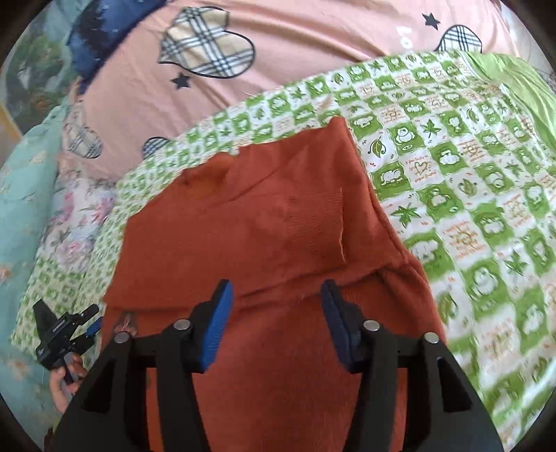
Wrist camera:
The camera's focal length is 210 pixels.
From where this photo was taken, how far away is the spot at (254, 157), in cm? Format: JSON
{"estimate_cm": 30.6}

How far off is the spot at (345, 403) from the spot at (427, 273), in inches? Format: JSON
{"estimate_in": 4.6}

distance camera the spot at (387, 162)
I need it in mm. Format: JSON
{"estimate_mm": 214}

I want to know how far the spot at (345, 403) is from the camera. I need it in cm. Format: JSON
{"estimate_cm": 10.7}

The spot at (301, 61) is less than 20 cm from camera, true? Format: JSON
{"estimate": false}

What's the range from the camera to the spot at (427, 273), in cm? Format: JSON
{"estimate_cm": 13.7}

